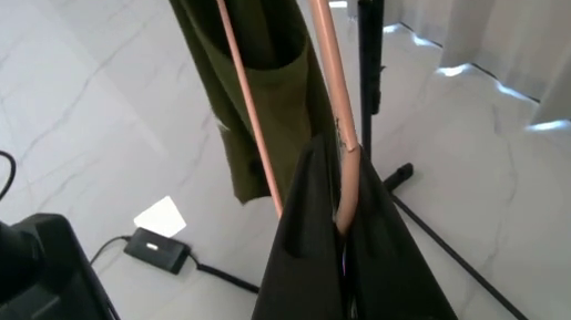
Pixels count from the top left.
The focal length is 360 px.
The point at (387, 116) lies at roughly 1378 mm from the camera.
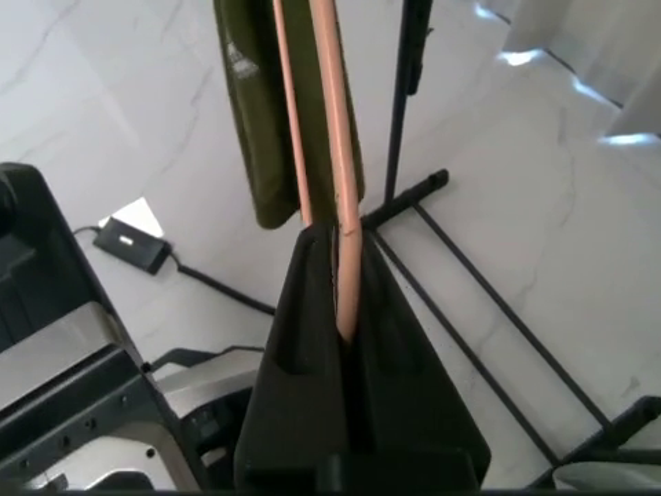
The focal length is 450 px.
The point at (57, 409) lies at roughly 365 mm from the camera.
